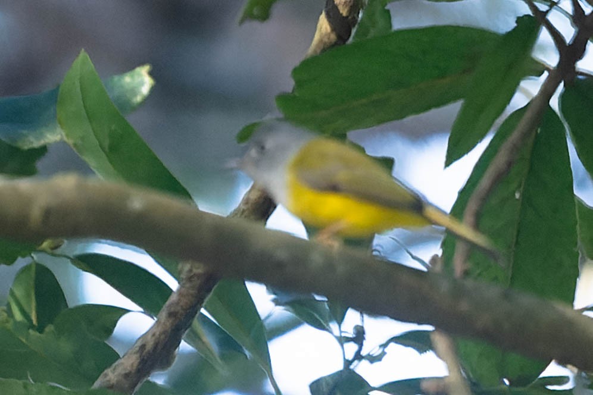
Input: Test: the green leaf near (524, 236) width greater than 10 centimetres? Answer yes or no.
Output: No.
Input: How long would the bird be if I held it up to a ruler? Report lengths in cm. Number only.
Output: 10.7
Input: How long is the green leaf near (524, 236), as best you can tell? Report lengths in cm. Number only.
Output: 12.6
Input: Out of the green leaf near (524, 236) and the bird, which is closer in?
Output: bird
